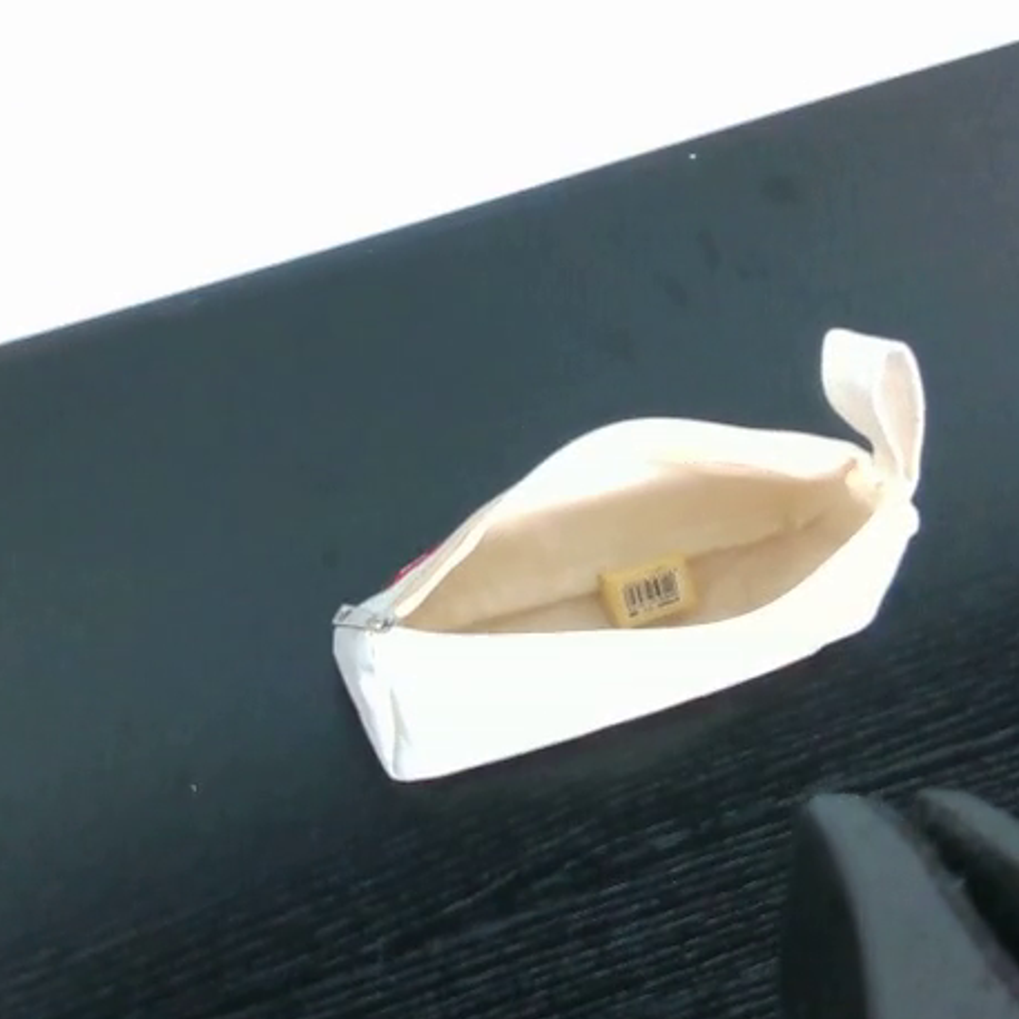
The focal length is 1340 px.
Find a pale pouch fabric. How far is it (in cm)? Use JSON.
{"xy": [761, 540], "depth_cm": 49.9}
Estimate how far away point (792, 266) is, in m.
0.60
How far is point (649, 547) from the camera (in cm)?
50.5
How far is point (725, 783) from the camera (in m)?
0.51
